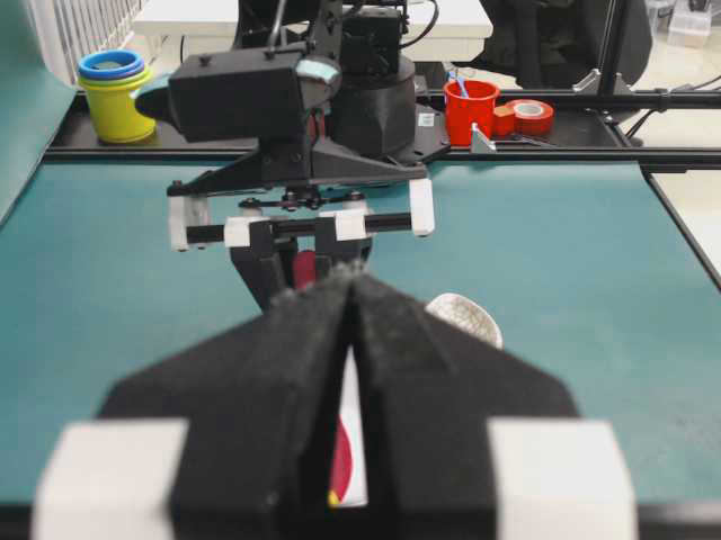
I'm wondering how far the spot at (473, 287) is from the spot at (364, 245).
a) 0.224 m
b) 0.511 m
c) 0.338 m
a
How far is the spot at (125, 88) from the spot at (257, 186)?
a) 1.599 m
b) 0.876 m
c) 0.480 m
c
Give me the depth of the spot at (446, 255).
a) 0.647 m
b) 0.424 m
a
What is the direct line distance between the spot at (430, 264) and the spot at (259, 171)?
a) 0.278 m
b) 0.078 m
c) 0.182 m
d) 0.119 m
a
What's the distance from my viewpoint to the spot at (364, 245)?
a) 0.108 m
b) 0.210 m
c) 0.408 m
d) 0.056 m
c
What's the depth to the spot at (430, 264)?
a) 0.401 m
b) 0.635 m
b
I want to know how far the spot at (473, 287) is from the camera.
a) 0.312 m
b) 0.607 m
c) 0.160 m
d) 1.183 m
b
the depth at the spot at (257, 186)?
a) 0.394 m
b) 0.222 m
a
